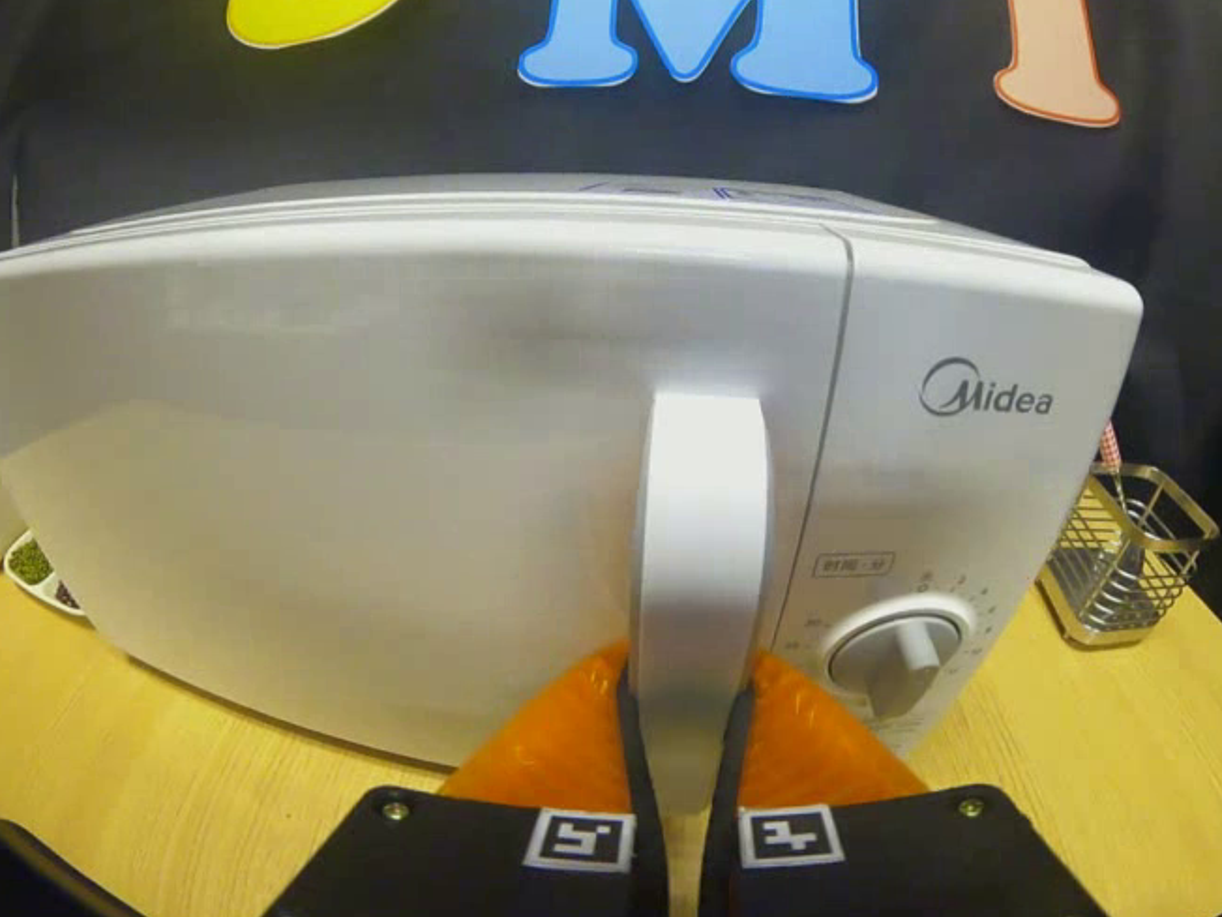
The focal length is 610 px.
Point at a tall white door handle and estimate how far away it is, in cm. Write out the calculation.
Pixel: (701, 535)
Endpoints: (635, 598), (759, 605)
Apparent span = sqrt((759 - 635)^2 + (605 - 598)^2) = 124 px
Real span ≈ 2.1 cm
Depth = focal length * real span / apparent span = 610 * 2.1 / 124 = 10.3 cm
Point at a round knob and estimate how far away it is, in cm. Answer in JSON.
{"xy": [896, 653], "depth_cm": 13.2}
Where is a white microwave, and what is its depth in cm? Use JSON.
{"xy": [370, 462], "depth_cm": 11.8}
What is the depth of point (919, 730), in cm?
17.1
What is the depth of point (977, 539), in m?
0.127
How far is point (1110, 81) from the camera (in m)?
0.450
